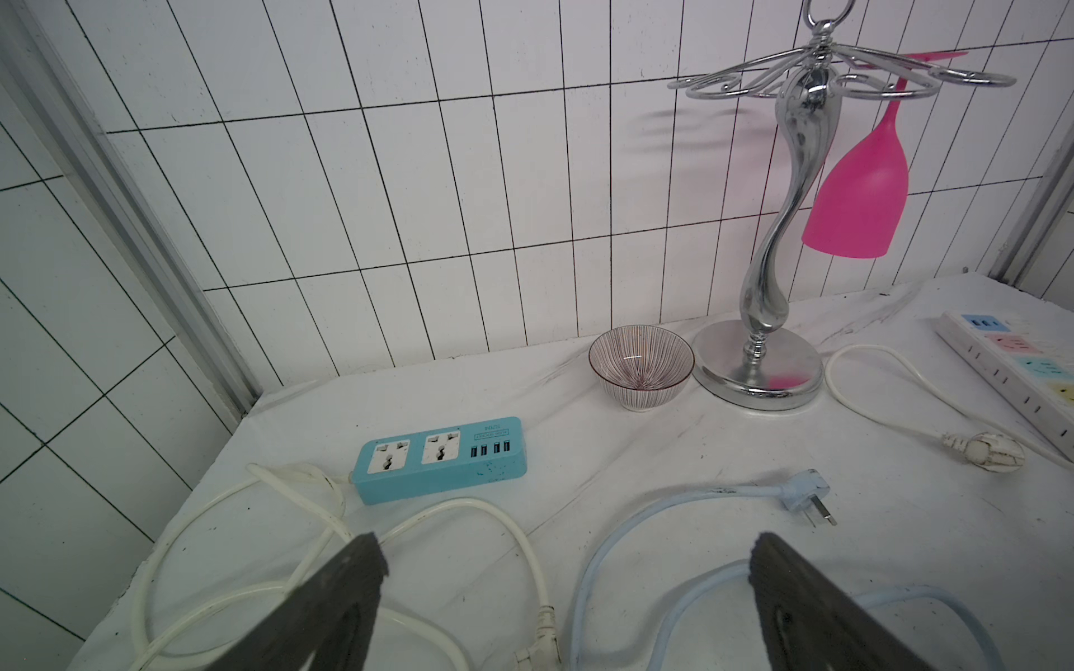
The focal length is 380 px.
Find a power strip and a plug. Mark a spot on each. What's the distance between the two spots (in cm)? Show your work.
Power strip: pixel (427, 462), depth ≈ 34.1 cm
Plug: pixel (807, 487), depth ≈ 32.0 cm
Difference across the image ≈ 32.9 cm
Depth difference = 34.1 - 32.0 = 2.1 cm
Straight-line distance = √(difference across the image² + depth difference²) = √(32.9² + 2.1²) = 33.0 cm
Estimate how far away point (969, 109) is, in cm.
46.6
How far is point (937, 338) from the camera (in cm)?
48.2
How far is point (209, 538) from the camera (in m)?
0.331
